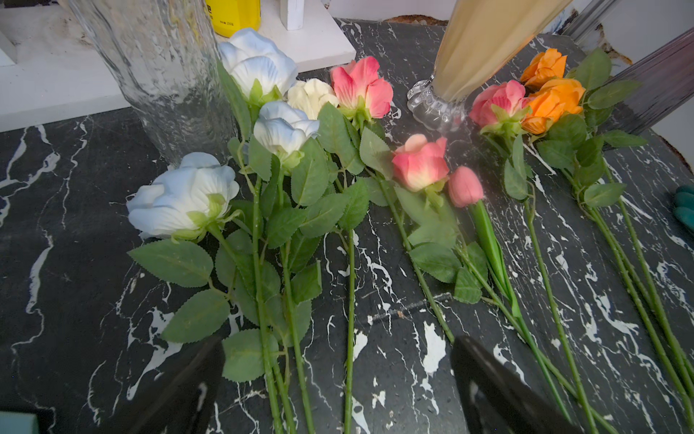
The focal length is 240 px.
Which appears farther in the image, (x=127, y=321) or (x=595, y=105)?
(x=595, y=105)

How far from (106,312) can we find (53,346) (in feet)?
0.111

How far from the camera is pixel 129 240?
8.54 inches

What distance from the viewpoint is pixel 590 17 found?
579 mm

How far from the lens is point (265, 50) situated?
22.8 cm

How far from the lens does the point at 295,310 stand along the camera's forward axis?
0.217 metres

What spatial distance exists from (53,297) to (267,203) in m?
0.175

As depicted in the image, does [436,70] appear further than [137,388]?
Yes

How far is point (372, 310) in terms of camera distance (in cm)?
23.6

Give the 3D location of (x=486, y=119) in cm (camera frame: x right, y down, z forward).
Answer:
(22.1, -12.9, 36.5)

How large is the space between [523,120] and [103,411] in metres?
0.530

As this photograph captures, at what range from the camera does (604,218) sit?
1.173 ft

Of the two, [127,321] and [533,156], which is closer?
[127,321]

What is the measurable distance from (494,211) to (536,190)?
0.305 ft

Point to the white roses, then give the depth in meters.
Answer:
[183,203], 0.194 meters

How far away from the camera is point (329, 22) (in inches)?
14.93

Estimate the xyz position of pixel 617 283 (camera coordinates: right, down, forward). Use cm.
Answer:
(36.0, 8.6, 31.3)

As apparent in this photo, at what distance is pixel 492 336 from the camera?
0.821 feet
